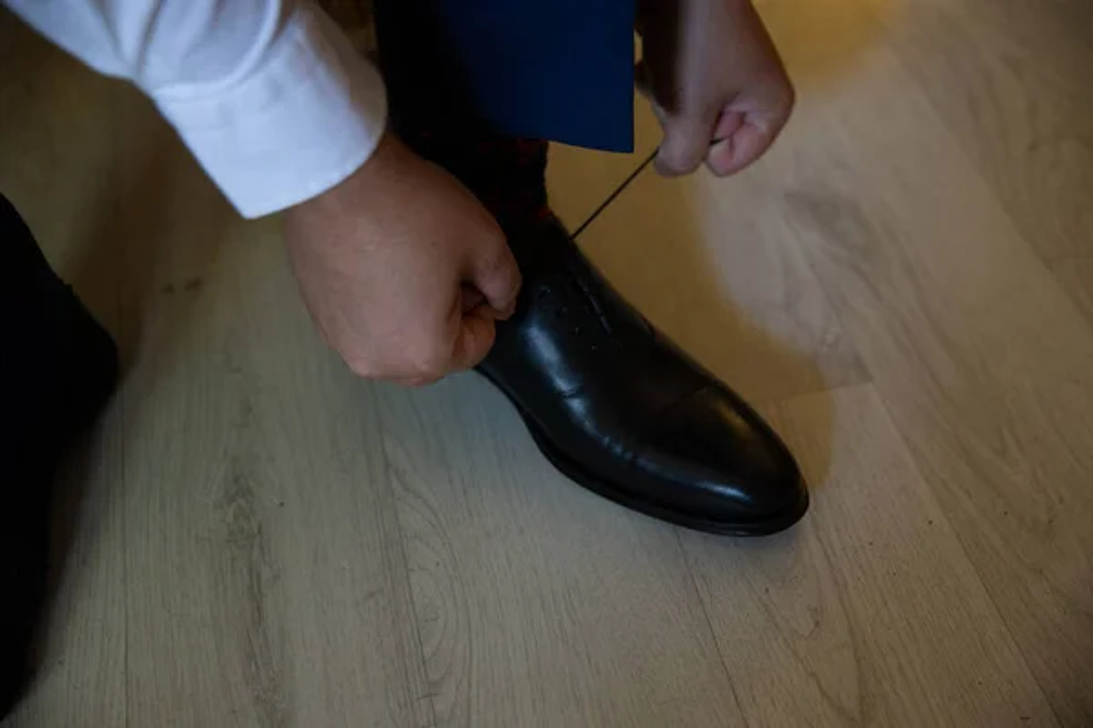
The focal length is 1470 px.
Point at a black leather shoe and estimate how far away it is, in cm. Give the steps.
Pixel: (633, 401)
Endpoints: (509, 237), (771, 532)
Span in pixels = √((771 − 509)² + (532 − 237)²) = 395 px
True span ≈ 21.0 cm
Depth = focal length × true span / span in pixels = 1470 × 21.0 / 395 = 78.2 cm
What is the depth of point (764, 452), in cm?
76.2
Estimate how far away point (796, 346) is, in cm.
85.9
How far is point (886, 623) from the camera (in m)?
0.74
